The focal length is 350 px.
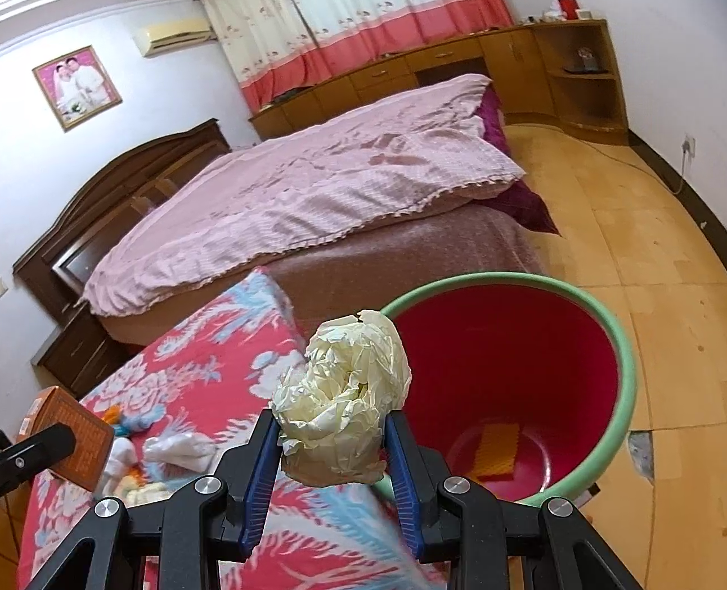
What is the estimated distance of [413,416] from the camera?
409 mm

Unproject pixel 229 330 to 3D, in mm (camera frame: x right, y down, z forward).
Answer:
(-170, 43, 420)

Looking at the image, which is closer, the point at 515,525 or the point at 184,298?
the point at 515,525

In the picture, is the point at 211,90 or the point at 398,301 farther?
the point at 211,90

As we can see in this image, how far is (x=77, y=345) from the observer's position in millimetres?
1322

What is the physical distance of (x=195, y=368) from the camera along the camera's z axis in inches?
15.09

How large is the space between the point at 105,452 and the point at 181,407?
0.207 metres

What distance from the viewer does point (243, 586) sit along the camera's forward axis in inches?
6.20

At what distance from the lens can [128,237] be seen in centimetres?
169.6

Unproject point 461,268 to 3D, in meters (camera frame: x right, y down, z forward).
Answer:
(0.186, -0.052, 0.647)

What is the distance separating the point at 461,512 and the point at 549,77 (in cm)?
261.5

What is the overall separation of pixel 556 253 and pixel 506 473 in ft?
3.150

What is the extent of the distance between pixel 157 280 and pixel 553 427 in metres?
1.234

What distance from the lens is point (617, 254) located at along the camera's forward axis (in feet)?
3.225

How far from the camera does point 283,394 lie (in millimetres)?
113

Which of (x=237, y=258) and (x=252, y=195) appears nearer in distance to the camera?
(x=237, y=258)

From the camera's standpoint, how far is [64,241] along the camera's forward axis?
1.511 metres
